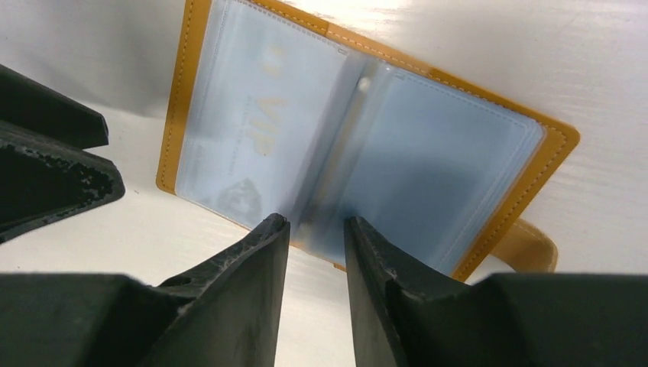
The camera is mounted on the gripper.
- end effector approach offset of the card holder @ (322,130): 0.03 m
